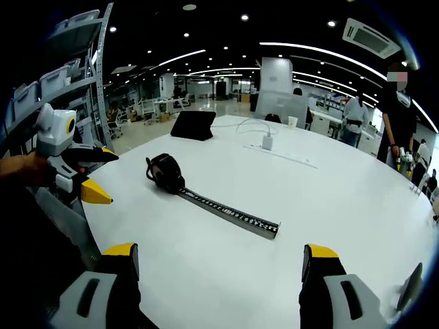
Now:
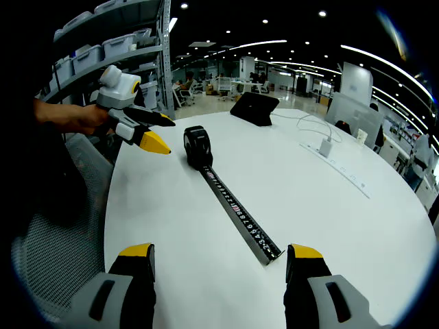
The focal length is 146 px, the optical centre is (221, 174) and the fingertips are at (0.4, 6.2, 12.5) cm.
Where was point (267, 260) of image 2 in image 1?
[273, 235]
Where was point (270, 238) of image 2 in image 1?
[265, 220]
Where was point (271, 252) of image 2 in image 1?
[271, 228]
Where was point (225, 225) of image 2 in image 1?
[224, 227]
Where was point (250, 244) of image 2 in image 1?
[254, 231]
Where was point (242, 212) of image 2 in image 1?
[234, 212]
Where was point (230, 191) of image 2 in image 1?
[214, 201]
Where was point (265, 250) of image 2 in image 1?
[267, 229]
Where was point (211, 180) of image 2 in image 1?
[193, 198]
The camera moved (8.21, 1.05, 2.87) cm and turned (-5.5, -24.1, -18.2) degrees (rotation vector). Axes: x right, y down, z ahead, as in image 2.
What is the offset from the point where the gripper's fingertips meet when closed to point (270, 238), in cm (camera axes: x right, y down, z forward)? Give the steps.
Same point in image 1: (265, 220)
Lens distortion: large, but it mostly cancels out here
Corrected for the turn = (265, 220) rotated by (5.5, 24.1, 18.2) degrees = (323, 238)
Disparity in x = 323 - 270 = 53 px
Pixels from centre = 323 - 221 = 102 px
Depth = (focal length * move right - pixels from centre * move ahead) / disparity = (146 * 8.21 - 102 * 2.87) / 53 = (1198.66 - 292.74) / 53 = 905.92 / 53 = 17.1 cm
Right of the camera: about 6.5 cm
Down from the camera: about 8.4 cm
From the fingertips = (right, down, depth) - fingertips = (6.5, 8.4, 17.1) - (0.4, 6.2, 12.5) = (6.1, 2.2, 4.6) cm
Would the fingertips close on that exact spot? no
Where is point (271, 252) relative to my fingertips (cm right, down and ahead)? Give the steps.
Same point in image 1: (271, 228)
Lens distortion: large, but it mostly cancels out here
Corrected for the turn = (271, 228) rotated by (5.5, 24.1, 18.2) degrees = (327, 250)
Disparity in x = 327 - 271 = 56 px
Pixels from centre = 327 - 221 = 106 px
Depth = (focal length * move right - pixels from centre * move ahead) / disparity = (146 * 8.21 - 106 * 2.87) / 56 = (1198.66 - 304.22) / 56 = 894.44 / 56 = 16.0 cm
Right of the camera: about 6.4 cm
Down from the camera: about 9.9 cm
From the fingertips = (right, down, depth) - fingertips = (6.4, 9.9, 16.0) - (0.4, 6.2, 12.5) = (6.0, 3.7, 3.5) cm
Would the fingertips close on that exact spot? no
